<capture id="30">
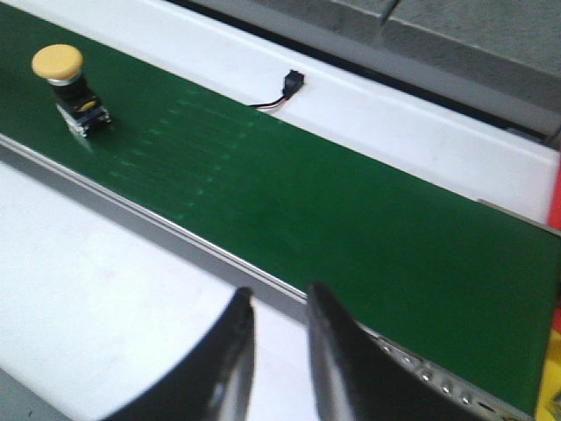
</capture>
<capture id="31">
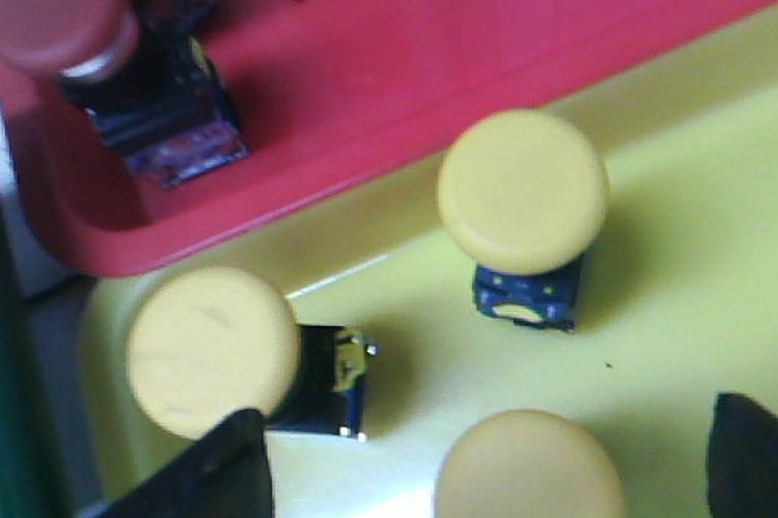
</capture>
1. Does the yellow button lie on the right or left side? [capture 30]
left
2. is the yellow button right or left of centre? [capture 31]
right
